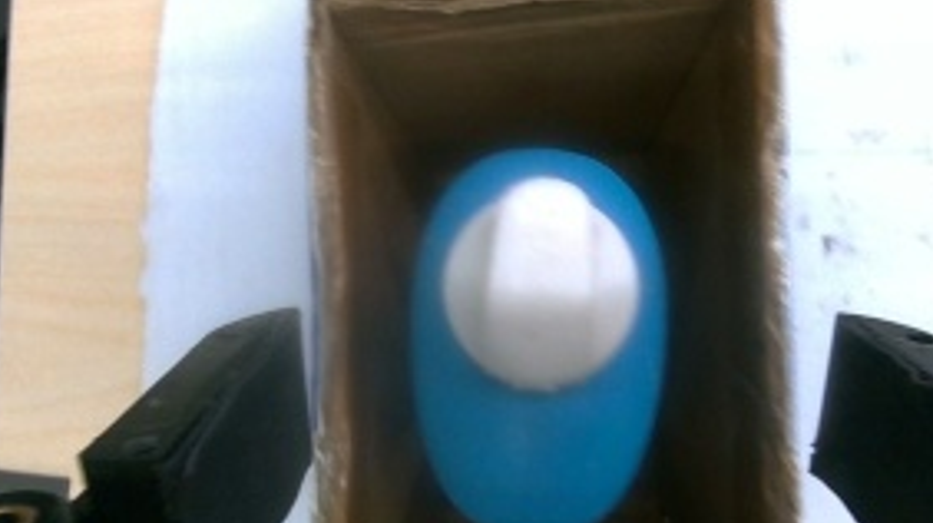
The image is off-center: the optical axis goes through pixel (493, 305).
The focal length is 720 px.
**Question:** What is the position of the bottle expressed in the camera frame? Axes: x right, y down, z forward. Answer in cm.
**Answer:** (0.8, 2.8, 13.6)

